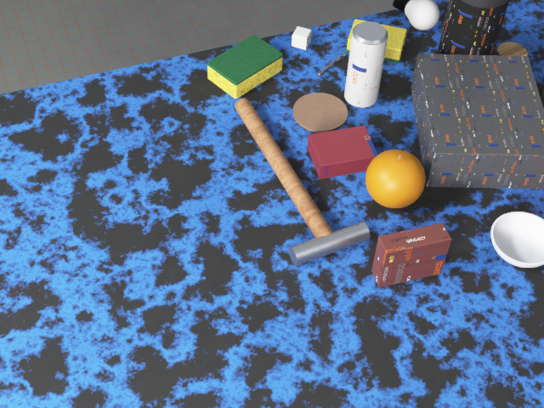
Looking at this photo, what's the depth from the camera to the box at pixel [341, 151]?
4.1 ft
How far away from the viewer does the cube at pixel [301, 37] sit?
4.7 ft
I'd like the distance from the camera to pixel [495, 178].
4.1 ft
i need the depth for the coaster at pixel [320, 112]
4.4 ft
